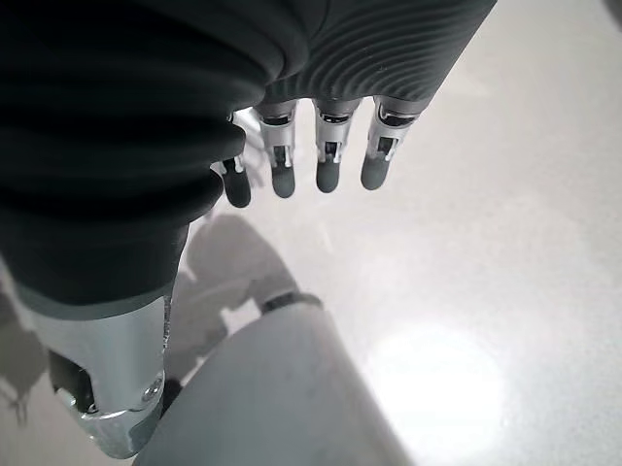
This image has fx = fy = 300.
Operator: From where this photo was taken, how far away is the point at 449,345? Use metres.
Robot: 0.523 m.
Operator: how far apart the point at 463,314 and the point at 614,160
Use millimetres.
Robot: 408 mm.
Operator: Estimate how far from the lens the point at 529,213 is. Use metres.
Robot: 0.547 m.
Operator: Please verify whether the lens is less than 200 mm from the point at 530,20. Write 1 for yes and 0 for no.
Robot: 0
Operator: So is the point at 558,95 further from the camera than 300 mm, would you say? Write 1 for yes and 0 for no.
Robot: 1
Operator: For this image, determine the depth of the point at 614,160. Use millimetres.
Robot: 549 mm.
